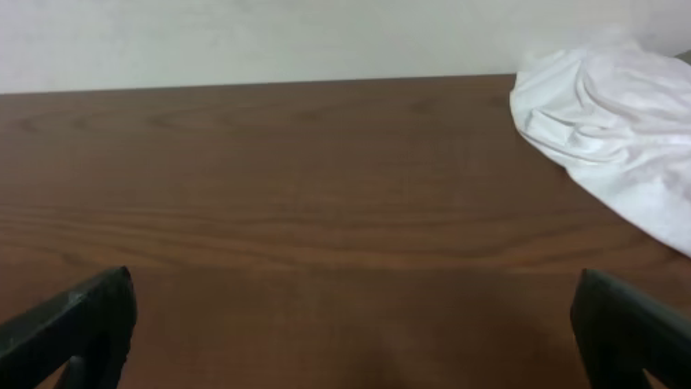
the white cloth at (662,145) left-right relation to gripper:
Right
fingertips to the white cloth at (662,145) along approach axis:
26 cm
